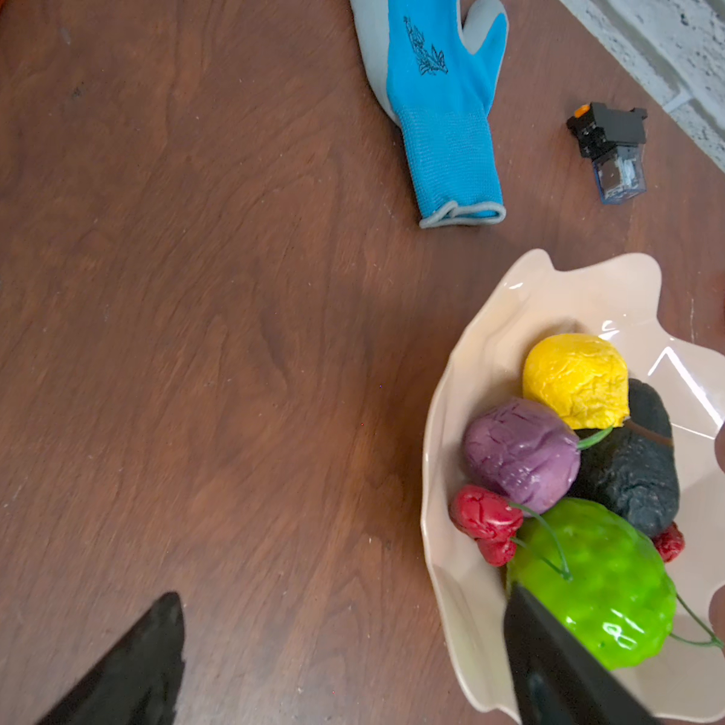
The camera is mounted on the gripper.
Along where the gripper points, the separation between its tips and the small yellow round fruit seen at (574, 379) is 0.137 m.
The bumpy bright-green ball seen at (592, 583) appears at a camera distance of 0.193 m.
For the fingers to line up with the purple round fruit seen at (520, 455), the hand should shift 0.089 m right.
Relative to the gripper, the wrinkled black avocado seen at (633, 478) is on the right.
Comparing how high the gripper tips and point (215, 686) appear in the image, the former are higher.
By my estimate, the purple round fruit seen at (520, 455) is 0.206 m from the camera.
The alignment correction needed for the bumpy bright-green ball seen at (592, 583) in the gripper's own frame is 0.117 m right and 0.082 m down.
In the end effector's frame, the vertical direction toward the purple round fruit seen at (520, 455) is down.
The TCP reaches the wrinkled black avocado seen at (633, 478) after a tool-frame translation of 0.167 m right, 0.068 m down and 0.121 m forward.
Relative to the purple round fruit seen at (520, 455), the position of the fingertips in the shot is lower.
